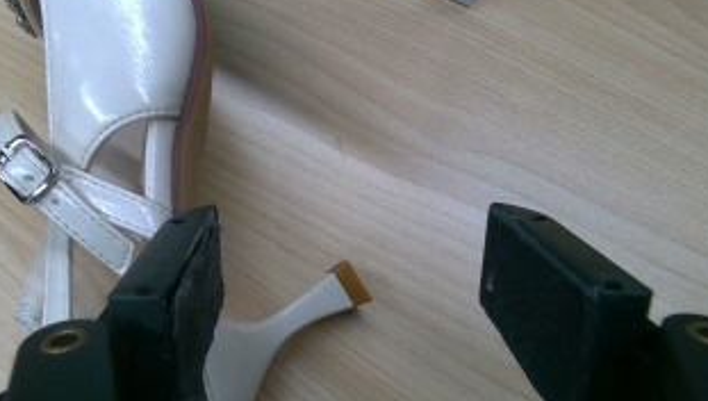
Q: Tell me the distance between the camera and pixel (x=226, y=395). Reply in plain English.
A: The camera is 135 millimetres from pixel (x=226, y=395).
Q: Estimate the camera's range to pixel (x=431, y=103). Reply in plain English.
A: Depth: 206 millimetres.
Q: Which is nearer to us in this shot, pixel (x=440, y=183) or pixel (x=640, y=324)? Reply in plain English.
A: Pretty sure it's pixel (x=640, y=324).
Q: Measure how much further back pixel (x=704, y=71) is relative to pixel (x=533, y=320). Reply in plain English.
A: It's 126 millimetres deeper.
Q: depth of pixel (x=287, y=19)
Reply in plain English.
A: Close to 220 millimetres.
